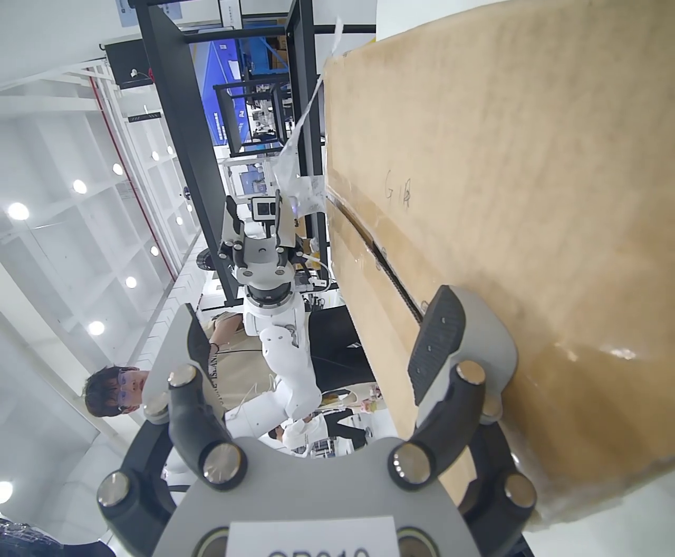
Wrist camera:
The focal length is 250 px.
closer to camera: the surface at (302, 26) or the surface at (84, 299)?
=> the surface at (302, 26)
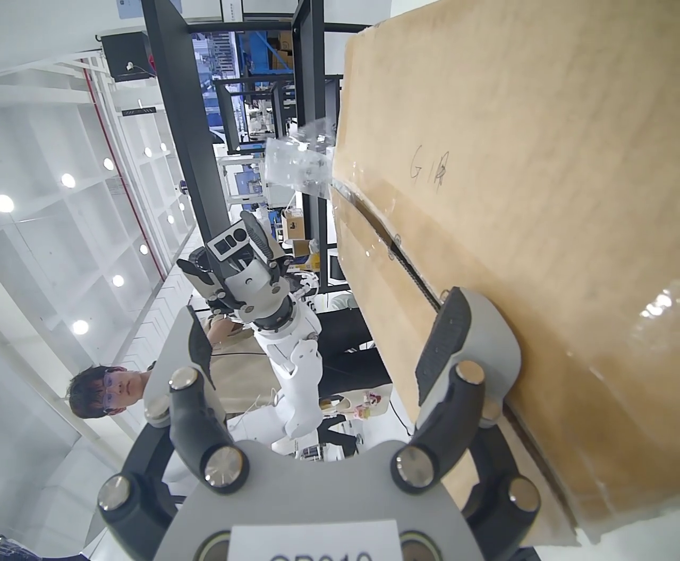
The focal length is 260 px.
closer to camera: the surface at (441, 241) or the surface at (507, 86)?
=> the surface at (507, 86)
